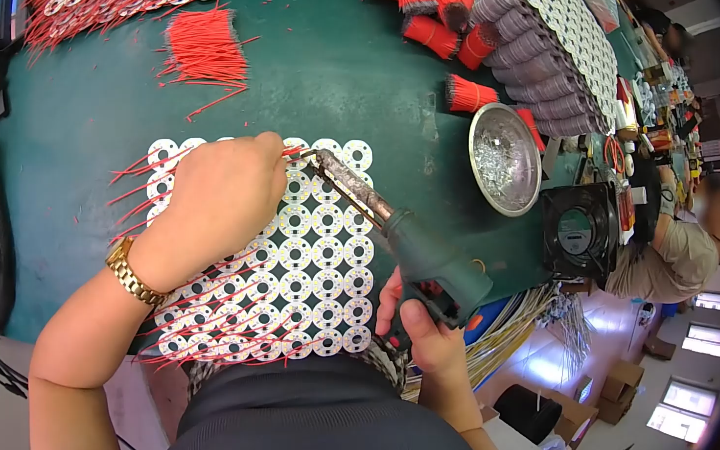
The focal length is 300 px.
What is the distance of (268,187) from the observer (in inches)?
8.09

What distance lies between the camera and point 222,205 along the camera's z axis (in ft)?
0.592

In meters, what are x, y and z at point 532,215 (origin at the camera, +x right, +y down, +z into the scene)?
(0.254, -0.009, 0.387)

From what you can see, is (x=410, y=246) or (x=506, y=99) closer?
(x=410, y=246)

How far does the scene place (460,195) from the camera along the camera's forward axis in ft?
1.100

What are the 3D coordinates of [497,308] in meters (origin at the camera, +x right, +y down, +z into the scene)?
(0.544, 0.324, 1.054)

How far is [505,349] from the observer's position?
3.287 feet

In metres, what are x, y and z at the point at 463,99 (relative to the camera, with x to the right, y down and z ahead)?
(0.123, -0.137, 0.308)

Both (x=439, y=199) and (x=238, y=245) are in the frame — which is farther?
(x=439, y=199)

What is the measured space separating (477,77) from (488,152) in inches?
4.33

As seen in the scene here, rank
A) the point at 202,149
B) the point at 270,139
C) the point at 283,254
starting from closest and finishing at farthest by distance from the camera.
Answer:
the point at 202,149 → the point at 270,139 → the point at 283,254

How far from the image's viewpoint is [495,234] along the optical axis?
1.180 ft

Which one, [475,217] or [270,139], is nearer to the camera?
[270,139]

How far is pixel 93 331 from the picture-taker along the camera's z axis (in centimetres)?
15.0

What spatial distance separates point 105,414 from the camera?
16.4 cm

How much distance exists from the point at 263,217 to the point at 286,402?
169 millimetres

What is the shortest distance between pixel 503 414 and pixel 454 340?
1.689 meters

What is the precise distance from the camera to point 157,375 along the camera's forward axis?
2.676 ft

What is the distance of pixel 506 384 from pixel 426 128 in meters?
1.805

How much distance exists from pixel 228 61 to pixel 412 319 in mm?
276

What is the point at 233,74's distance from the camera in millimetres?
240

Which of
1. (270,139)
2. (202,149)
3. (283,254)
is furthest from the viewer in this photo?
(283,254)

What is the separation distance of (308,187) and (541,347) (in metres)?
2.052
